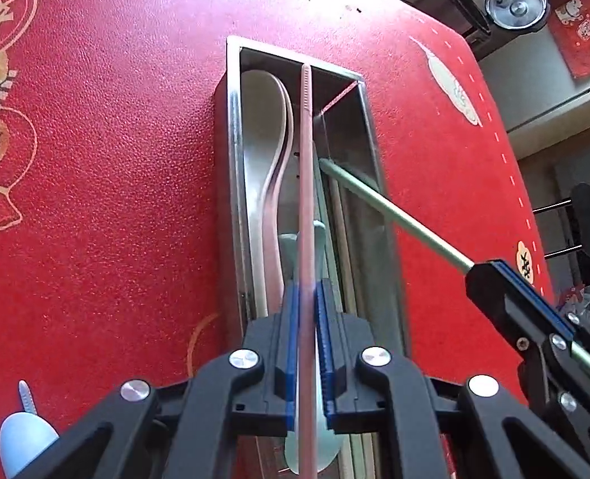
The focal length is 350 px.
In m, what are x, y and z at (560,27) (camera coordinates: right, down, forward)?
(1.252, -0.961, 1.026)

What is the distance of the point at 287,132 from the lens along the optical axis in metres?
0.187

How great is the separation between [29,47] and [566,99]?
5.867ft

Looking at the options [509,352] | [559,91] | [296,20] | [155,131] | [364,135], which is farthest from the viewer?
[559,91]

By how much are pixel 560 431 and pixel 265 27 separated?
0.973 feet

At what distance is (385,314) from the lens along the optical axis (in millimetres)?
192

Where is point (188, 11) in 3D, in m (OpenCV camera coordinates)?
(-0.078, -0.161, 0.200)

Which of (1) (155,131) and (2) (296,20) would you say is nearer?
(1) (155,131)

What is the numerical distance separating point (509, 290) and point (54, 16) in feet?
0.956

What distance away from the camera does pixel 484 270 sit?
0.126m

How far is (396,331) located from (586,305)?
2.909 metres

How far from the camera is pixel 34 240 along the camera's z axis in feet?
0.429

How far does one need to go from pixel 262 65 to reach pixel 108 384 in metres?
0.188

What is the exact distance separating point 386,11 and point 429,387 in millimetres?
414

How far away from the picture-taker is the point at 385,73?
300 millimetres

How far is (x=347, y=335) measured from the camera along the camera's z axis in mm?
94

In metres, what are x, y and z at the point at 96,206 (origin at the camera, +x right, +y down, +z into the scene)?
(-0.098, -0.014, 0.151)

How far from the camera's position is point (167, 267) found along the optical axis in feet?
0.540

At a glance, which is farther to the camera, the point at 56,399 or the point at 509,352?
the point at 509,352

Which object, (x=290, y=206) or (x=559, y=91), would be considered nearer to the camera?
(x=290, y=206)

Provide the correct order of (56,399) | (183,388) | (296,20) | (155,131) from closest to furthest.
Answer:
(183,388), (56,399), (155,131), (296,20)

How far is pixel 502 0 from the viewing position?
947mm

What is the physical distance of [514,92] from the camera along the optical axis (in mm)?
1351
